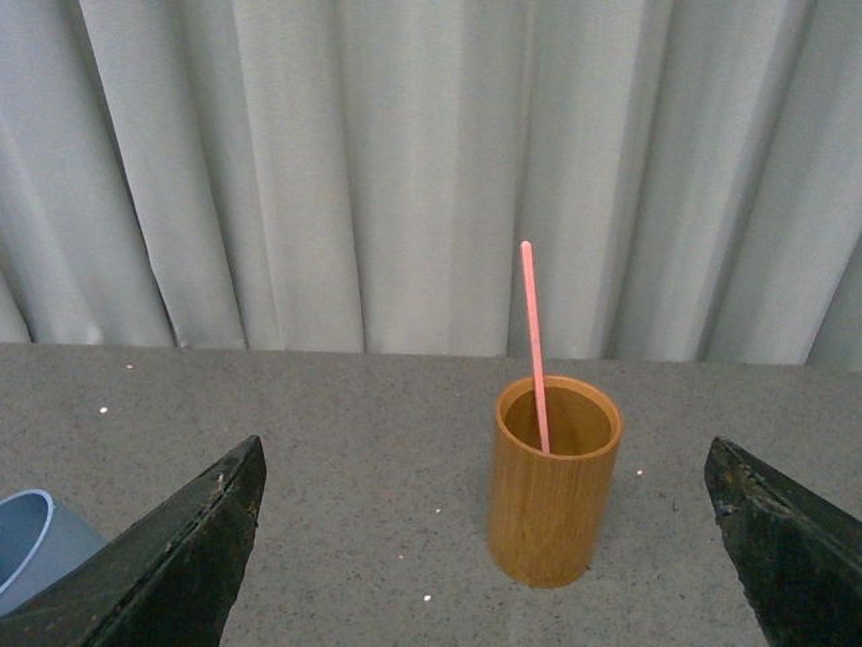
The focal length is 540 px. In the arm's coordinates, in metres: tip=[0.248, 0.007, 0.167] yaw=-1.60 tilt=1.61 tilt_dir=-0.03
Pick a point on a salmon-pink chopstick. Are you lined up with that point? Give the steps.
Salmon-pink chopstick: at (525, 245)
Going straight down, the gripper lands: below the picture
Gap right in the picture ≈ 0.052 m
Gap up in the picture ≈ 0.268 m
Picture right, in the arm's axes = (cos(yaw), sin(yaw)) = (cos(-1.60), sin(-1.60)) = (-0.029, -1.000)
Picture up, in the arm's axes = (-sin(yaw), cos(yaw)) = (1.000, -0.029)
Move = gap right * picture right + gap up * picture up = 0.052 * (-0.029, -1.000) + 0.268 * (1.000, -0.029) = (0.266, -0.060) m
Target = tip + move = (0.248, 0.007) + (0.266, -0.060) = (0.514, -0.053) m
Distance to move = sqrt(0.266^2 + (-0.060)^2) = 0.273 m
Lined up (within 0.02 m)? 0.273 >= 0.02, so no
